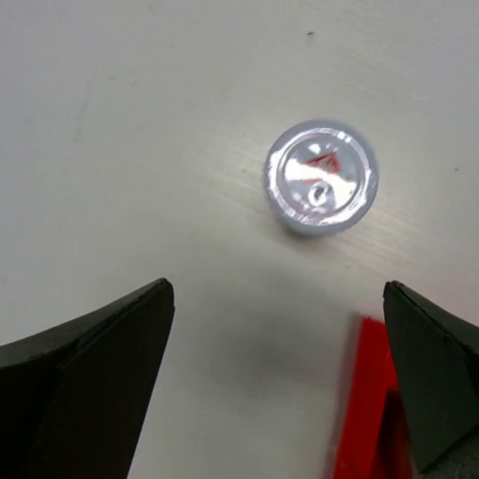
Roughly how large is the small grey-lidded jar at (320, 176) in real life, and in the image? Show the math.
True span ≈ 6.0 cm
Edges: (303, 123), (339, 231)
Span in the image = √((339 - 303)² + (231 - 123)²) = 114 px
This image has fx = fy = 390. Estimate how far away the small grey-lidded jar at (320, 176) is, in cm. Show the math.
Depth = focal length · true span / span in the image = 390 · 6.0 / 114 = 20.5 cm
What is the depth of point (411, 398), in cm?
11.7
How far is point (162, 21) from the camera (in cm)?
29.8
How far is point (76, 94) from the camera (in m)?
0.299
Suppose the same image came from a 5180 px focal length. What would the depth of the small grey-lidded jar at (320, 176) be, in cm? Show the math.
Depth = focal length · true span / span in the image = 5180 · 6.0 / 114 = 272.6 cm
